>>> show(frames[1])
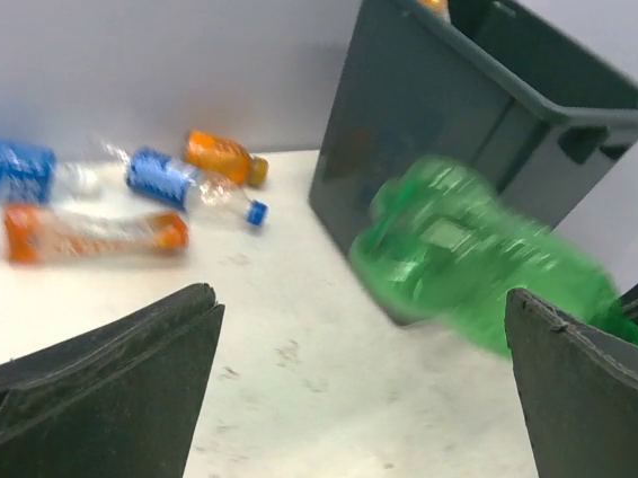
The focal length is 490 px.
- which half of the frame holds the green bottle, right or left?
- Right
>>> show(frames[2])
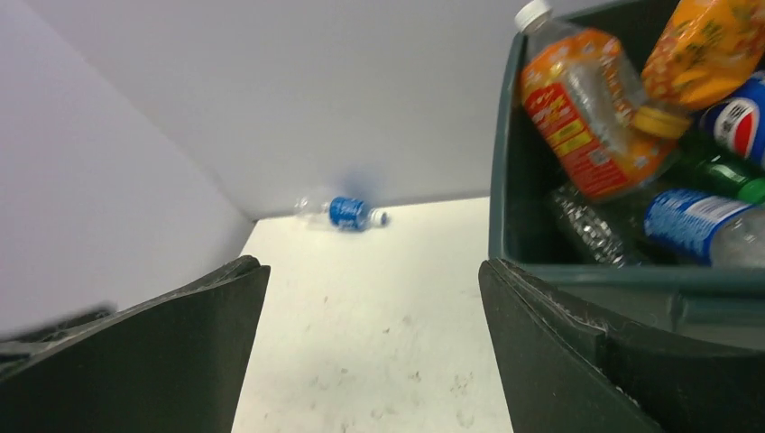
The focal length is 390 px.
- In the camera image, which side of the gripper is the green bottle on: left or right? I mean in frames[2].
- Right
